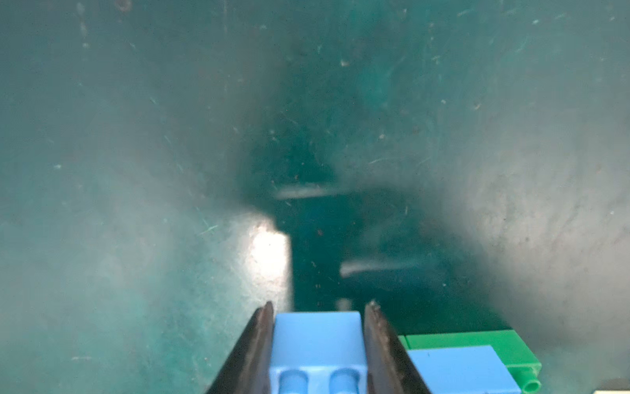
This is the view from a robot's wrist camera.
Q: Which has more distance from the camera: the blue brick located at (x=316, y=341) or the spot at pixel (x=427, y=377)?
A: spot at pixel (x=427, y=377)
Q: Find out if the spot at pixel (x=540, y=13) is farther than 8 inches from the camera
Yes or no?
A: no
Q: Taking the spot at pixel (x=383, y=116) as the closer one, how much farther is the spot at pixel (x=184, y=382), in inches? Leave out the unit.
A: 2.1
